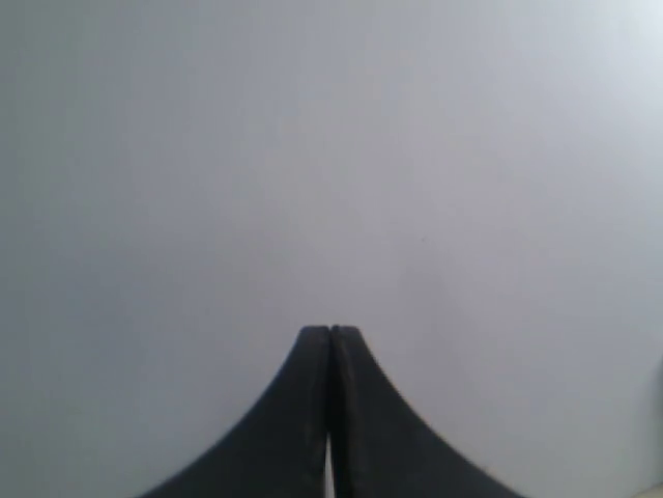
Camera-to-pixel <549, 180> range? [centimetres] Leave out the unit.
86.5

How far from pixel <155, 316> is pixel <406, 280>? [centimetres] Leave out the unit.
37.7

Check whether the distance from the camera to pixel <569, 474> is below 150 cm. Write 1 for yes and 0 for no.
1

